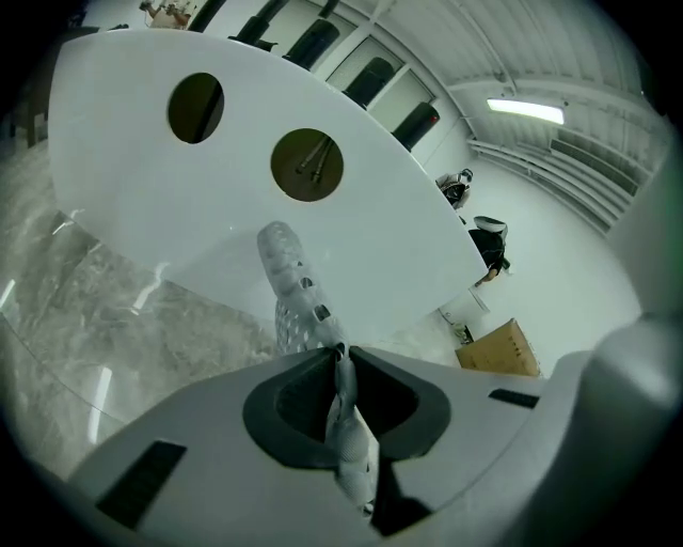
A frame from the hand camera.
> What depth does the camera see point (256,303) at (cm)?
Approximately 42.0 centimeters
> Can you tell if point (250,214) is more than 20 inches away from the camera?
No
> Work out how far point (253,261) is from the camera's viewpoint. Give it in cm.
Approximately 31.4 centimeters
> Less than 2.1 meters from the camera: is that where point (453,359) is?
Yes
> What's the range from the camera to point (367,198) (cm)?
Approximately 24.5 centimeters
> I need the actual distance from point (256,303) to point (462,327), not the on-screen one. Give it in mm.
Approximately 2293 millimeters
